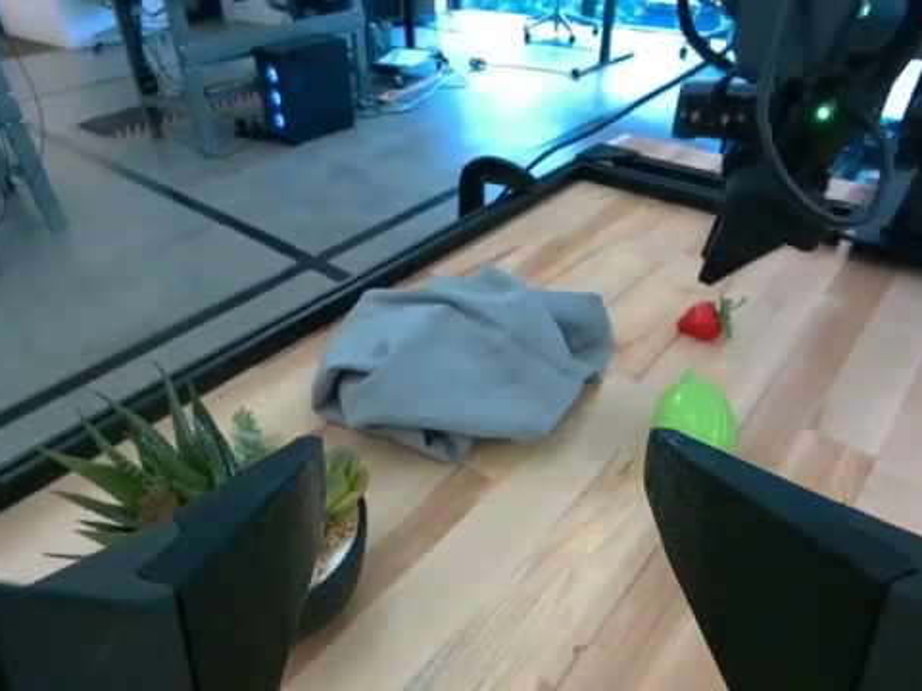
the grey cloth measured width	7.2 inches.
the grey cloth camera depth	16.9 inches.
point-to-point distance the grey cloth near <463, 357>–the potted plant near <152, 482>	8.6 inches.
